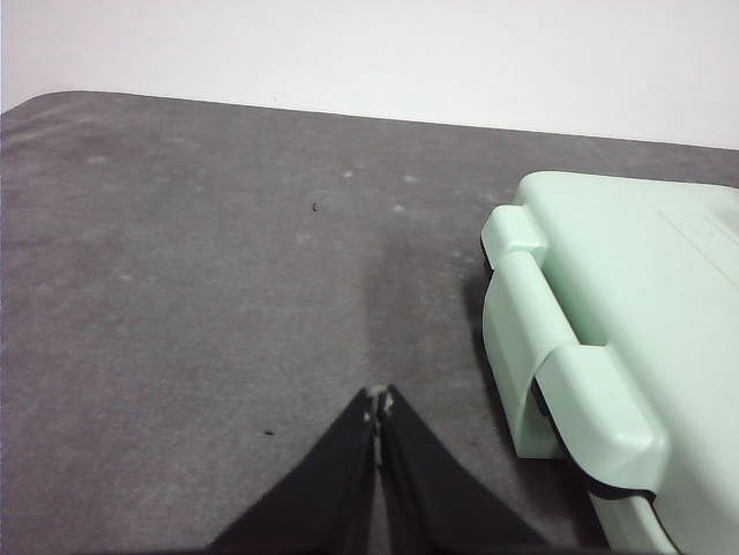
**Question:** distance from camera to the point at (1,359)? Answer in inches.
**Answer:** 10.8 in

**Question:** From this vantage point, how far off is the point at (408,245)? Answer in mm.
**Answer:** 418 mm

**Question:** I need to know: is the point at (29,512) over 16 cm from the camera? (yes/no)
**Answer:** yes

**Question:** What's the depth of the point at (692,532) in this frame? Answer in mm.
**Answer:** 161 mm

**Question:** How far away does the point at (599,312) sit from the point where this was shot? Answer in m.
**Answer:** 0.223 m

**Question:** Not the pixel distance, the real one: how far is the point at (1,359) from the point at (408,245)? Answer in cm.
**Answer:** 27.1 cm

